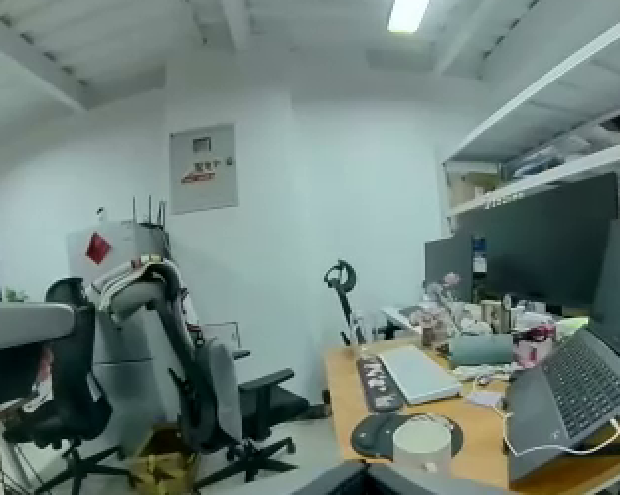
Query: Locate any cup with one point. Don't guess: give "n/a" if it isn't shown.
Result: (420, 446)
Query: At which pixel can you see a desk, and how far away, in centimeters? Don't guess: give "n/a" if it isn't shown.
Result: (565, 482), 24 centimeters
